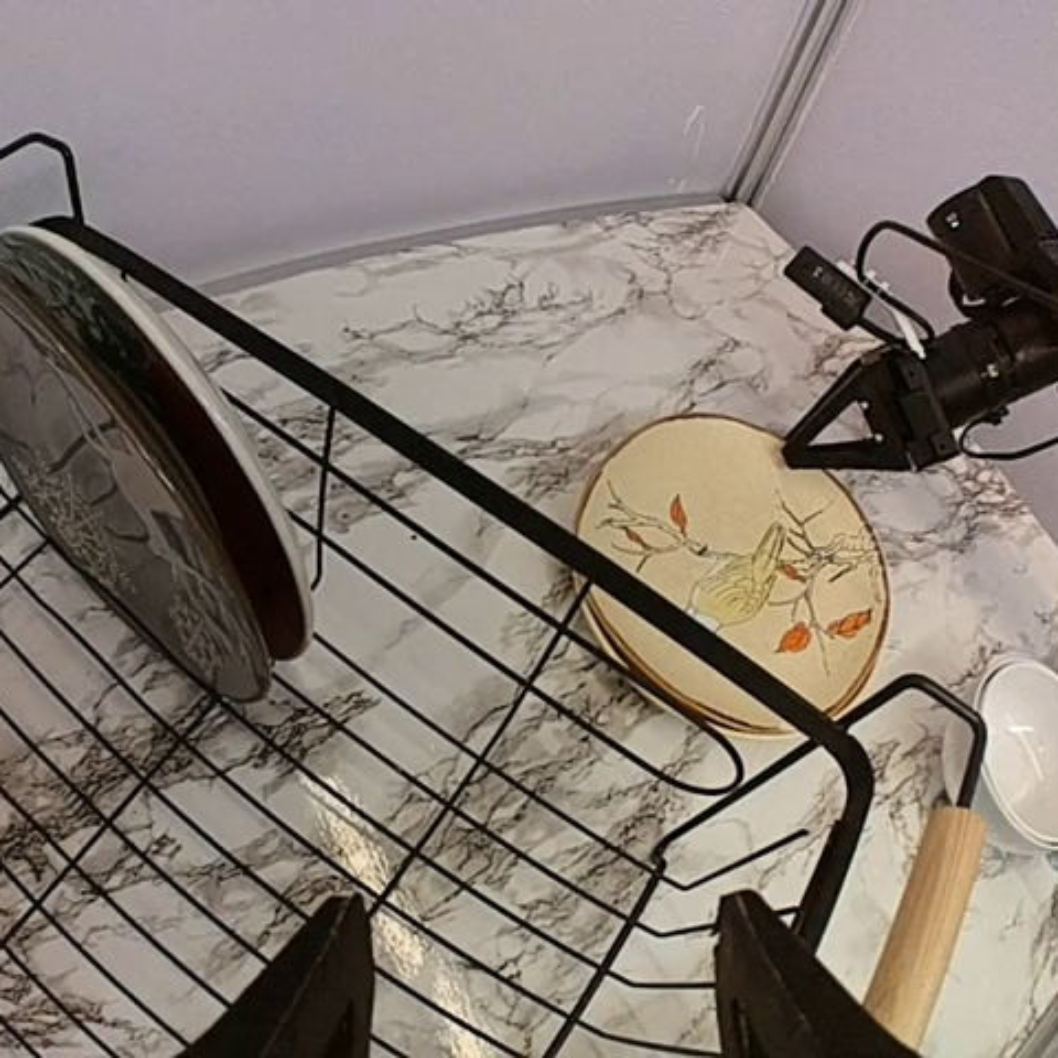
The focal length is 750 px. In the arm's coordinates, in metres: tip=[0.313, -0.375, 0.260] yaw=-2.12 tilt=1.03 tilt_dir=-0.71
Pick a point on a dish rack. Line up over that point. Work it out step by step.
Dish rack: pixel (20, 821)
Going straight down, the gripper lands at: (413, 968)
Offset right in the picture: about -0.196 m
Offset up in the picture: about 0.042 m
Picture right, in the arm's axes = (cos(yaw), sin(yaw)) = (cos(-2.12), sin(-2.12)) = (-0.522, -0.853)
Picture up, in the arm's axes = (-sin(yaw), cos(yaw)) = (0.853, -0.522)
Move = offset right * picture right + offset up * picture up = -0.196 * (-0.522, -0.853) + 0.042 * (0.853, -0.522) = (0.138, 0.145) m
Goal = tip + move = (0.313, -0.375) + (0.138, 0.145) = (0.451, -0.230) m
Distance to move = sqrt(0.138^2 + 0.145^2) = 0.200 m
Lined up already (within 0.02 m)? 0.200 >= 0.02, so no
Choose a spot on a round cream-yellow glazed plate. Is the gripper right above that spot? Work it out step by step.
Round cream-yellow glazed plate: pixel (754, 545)
Going straight down, the gripper lands at: (413, 968)
Offset right in the picture: about 0.186 m
Offset up in the picture: about 0.232 m
Picture right, in the arm's axes = (cos(yaw), sin(yaw)) = (cos(-2.12), sin(-2.12)) = (-0.522, -0.853)
Picture up, in the arm's axes = (-sin(yaw), cos(yaw)) = (0.853, -0.522)
Move = offset right * picture right + offset up * picture up = 0.186 * (-0.522, -0.853) + 0.232 * (0.853, -0.522) = (0.101, -0.280) m
Goal = tip + move = (0.313, -0.375) + (0.101, -0.280) = (0.414, -0.655) m
Distance to move = sqrt(0.101^2 + (-0.280)^2) = 0.298 m
Lined up (within 0.02 m)? 0.298 >= 0.02, so no
